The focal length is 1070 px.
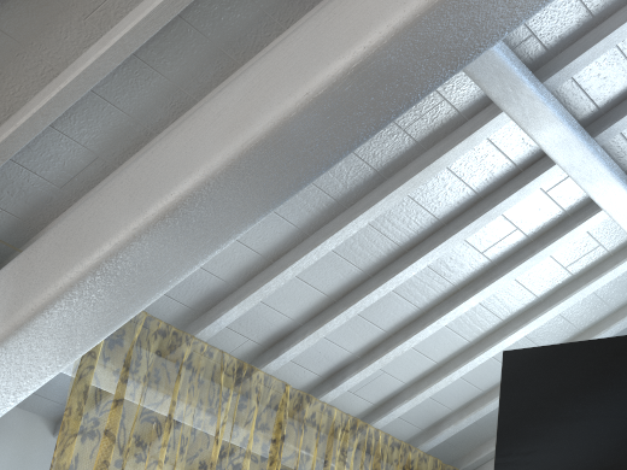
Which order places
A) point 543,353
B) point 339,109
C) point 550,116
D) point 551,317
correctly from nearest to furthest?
1. point 339,109
2. point 550,116
3. point 543,353
4. point 551,317

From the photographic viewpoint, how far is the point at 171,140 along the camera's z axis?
3.45 metres

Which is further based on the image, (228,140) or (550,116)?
(550,116)

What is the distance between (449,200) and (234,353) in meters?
1.24

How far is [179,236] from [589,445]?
65.3 inches

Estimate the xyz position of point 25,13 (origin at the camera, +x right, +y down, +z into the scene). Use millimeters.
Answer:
(-889, -687, 3401)

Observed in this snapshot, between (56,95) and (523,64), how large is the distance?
64.3 inches

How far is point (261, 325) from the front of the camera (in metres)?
4.79

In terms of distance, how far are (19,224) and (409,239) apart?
1.58 m

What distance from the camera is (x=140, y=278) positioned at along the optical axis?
139 inches

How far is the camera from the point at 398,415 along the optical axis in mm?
5460

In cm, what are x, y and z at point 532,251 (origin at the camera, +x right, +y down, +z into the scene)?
(98, 7, 473)

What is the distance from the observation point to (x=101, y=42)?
3.50 metres

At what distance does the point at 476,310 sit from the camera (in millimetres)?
5045

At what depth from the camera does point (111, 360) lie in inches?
397

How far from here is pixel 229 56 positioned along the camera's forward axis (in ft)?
12.0

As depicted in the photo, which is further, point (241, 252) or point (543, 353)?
point (241, 252)

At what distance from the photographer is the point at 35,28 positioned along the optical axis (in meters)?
3.45

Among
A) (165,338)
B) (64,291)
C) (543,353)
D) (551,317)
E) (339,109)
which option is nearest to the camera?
(339,109)

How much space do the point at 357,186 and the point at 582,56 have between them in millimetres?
1013

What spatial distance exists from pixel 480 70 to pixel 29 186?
5.43ft

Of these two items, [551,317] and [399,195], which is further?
[551,317]

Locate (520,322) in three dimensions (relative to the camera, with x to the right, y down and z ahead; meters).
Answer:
(1.00, 0.42, 5.14)
